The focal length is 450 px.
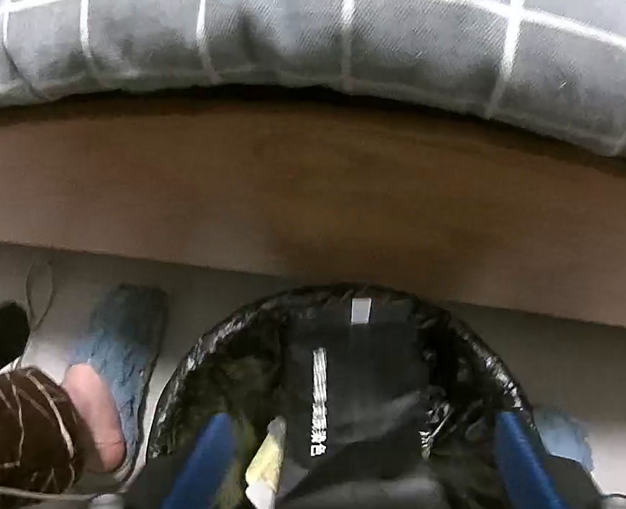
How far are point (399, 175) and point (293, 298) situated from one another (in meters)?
0.142

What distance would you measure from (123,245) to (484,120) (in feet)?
0.918

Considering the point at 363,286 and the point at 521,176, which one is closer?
the point at 521,176

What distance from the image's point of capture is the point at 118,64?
0.145 metres

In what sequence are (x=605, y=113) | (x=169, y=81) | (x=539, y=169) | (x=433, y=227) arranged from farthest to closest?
(x=433, y=227), (x=539, y=169), (x=169, y=81), (x=605, y=113)

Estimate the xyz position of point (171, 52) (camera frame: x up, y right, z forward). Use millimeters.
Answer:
(70, -50, 139)

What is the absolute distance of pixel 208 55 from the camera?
13.9 centimetres

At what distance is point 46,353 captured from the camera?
593mm

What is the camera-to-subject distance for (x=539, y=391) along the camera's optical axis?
0.511 metres

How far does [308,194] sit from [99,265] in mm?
534

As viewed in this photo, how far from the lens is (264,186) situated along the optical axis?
0.234 meters

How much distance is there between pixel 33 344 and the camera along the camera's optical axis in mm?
601

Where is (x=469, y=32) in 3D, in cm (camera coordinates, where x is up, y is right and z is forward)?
(6.7, 4.4, 11.6)

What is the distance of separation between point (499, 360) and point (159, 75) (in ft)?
0.889

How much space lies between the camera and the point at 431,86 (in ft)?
0.440

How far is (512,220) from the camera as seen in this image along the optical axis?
8.39 inches

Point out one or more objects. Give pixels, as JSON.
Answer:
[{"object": "black packet", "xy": [358, 405]}]

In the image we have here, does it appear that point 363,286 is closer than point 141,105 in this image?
No
